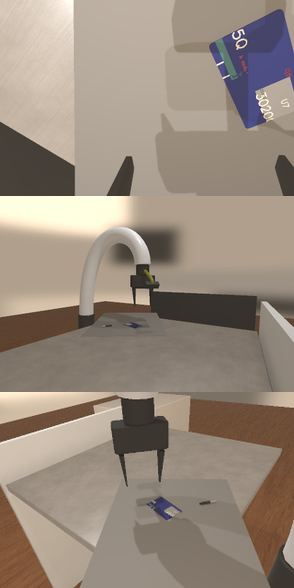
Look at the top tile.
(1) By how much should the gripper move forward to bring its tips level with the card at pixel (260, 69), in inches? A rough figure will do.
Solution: It's 3 in.
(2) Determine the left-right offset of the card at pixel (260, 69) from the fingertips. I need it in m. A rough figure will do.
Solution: 0.05 m to the right or so.
